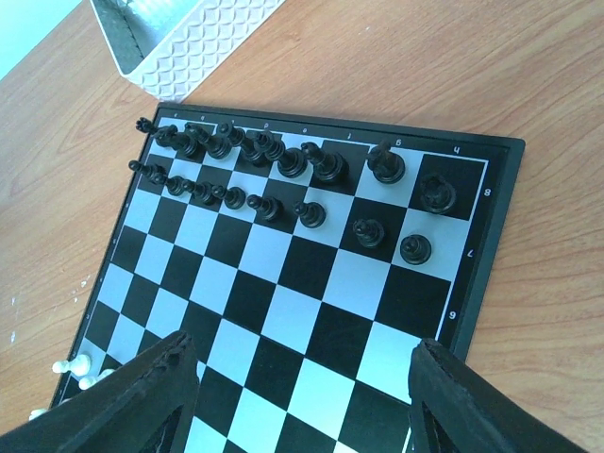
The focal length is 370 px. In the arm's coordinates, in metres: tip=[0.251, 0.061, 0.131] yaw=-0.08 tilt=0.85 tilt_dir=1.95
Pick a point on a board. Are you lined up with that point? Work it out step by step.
Board: at (305, 320)
Spot straight below the gripper: (402, 336)
Gap right in the picture ~ -0.054 m
Gap up in the picture ~ 0.008 m
Picture right, in the arm's axes = (cos(yaw), sin(yaw)) = (cos(-0.08), sin(-0.08)) = (0.997, -0.080)
Picture up, in the arm's axes = (-sin(yaw), cos(yaw)) = (0.080, 0.997)
Move = gap right * picture right + gap up * picture up = -0.054 * (0.997, -0.080) + 0.008 * (0.080, 0.997) = (-0.053, 0.012) m
Goal = tip + move = (0.251, 0.061) + (-0.053, 0.012) = (0.198, 0.073) m
Length of the move = sqrt((-0.053)**2 + 0.012**2) = 0.054 m
Lined up (within 0.02 m)? 0.054 >= 0.02, so no
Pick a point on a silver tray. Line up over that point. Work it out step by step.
Silver tray: at (166, 44)
Spot straight below the gripper: (402, 336)
Gap right in the picture ~ -0.153 m
Gap up in the picture ~ 0.210 m
Picture right, in the arm's axes = (cos(yaw), sin(yaw)) = (cos(-0.08), sin(-0.08)) = (0.997, -0.080)
Picture up, in the arm's axes = (-sin(yaw), cos(yaw)) = (0.080, 0.997)
Move = gap right * picture right + gap up * picture up = -0.153 * (0.997, -0.080) + 0.210 * (0.080, 0.997) = (-0.136, 0.222) m
Goal = tip + move = (0.251, 0.061) + (-0.136, 0.222) = (0.115, 0.283) m
Length of the move = sqrt((-0.136)**2 + 0.222**2) = 0.260 m
Lined up before the move (within 0.02 m)? 0.260 >= 0.02, so no
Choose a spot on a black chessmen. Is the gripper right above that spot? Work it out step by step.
Black chessmen: at (387, 165)
Spot straight below the gripper: (402, 336)
Gap right in the picture ~ 0.003 m
Gap up in the picture ~ 0.086 m
Picture right, in the arm's axes = (cos(yaw), sin(yaw)) = (cos(-0.08), sin(-0.08)) = (0.997, -0.080)
Picture up, in the arm's axes = (-sin(yaw), cos(yaw)) = (0.080, 0.997)
Move = gap right * picture right + gap up * picture up = 0.003 * (0.997, -0.080) + 0.086 * (0.080, 0.997) = (0.010, 0.086) m
Goal = tip + move = (0.251, 0.061) + (0.010, 0.086) = (0.261, 0.147) m
Length of the move = sqrt(0.010**2 + 0.086**2) = 0.087 m
Lined up (within 0.02 m)? 0.087 >= 0.02, so no
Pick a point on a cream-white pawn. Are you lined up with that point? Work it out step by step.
Cream-white pawn: at (80, 365)
Spot straight below the gripper: (402, 336)
Gap right in the picture ~ -0.246 m
Gap up in the picture ~ -0.026 m
Picture right, in the arm's axes = (cos(yaw), sin(yaw)) = (cos(-0.08), sin(-0.08)) = (0.997, -0.080)
Picture up, in the arm's axes = (-sin(yaw), cos(yaw)) = (0.080, 0.997)
Move = gap right * picture right + gap up * picture up = -0.246 * (0.997, -0.080) + (-0.026) * (0.080, 0.997) = (-0.247, -0.006) m
Goal = tip + move = (0.251, 0.061) + (-0.247, -0.006) = (0.004, 0.055) m
Length of the move = sqrt((-0.247)**2 + (-0.006)**2) = 0.247 m
Lined up (within 0.02 m)? 0.247 >= 0.02, so no
